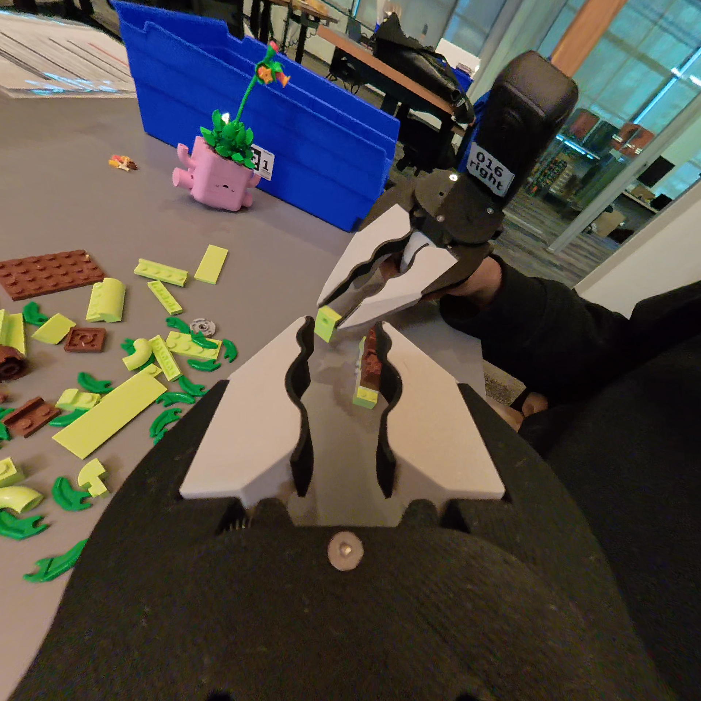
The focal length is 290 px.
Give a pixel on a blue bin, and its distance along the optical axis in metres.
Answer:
(265, 125), 0.310 metres

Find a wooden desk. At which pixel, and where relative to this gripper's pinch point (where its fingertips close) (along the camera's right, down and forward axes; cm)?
[383, 64], offset (13.3, -115.0, 104.6)

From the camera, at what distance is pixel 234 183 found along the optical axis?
28.7 cm

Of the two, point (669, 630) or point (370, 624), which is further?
point (669, 630)

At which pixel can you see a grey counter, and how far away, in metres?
[125,223], 0.244 metres

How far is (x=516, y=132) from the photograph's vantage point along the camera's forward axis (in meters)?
0.171

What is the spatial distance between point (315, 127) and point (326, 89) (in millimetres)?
210

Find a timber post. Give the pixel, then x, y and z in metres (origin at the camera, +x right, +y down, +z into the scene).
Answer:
[584, 30], at (1.438, -1.968, 1.809)

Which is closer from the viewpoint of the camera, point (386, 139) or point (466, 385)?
point (466, 385)

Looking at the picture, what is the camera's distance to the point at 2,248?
190 mm

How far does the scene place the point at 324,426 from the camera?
198 mm

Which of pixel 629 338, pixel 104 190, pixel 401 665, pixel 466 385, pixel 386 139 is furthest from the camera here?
pixel 386 139

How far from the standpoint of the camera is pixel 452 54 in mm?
1917

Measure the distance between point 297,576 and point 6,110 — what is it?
466mm

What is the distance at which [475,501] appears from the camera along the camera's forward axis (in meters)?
0.062

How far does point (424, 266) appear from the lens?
0.215m

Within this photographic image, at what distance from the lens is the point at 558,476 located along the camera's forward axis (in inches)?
8.18

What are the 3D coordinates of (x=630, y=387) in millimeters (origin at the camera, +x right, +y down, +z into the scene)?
(224, 30, 235)

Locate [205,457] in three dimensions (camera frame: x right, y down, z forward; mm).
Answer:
(-35, 25, 70)

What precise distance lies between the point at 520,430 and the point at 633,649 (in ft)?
0.855

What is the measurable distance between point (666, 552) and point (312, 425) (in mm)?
203
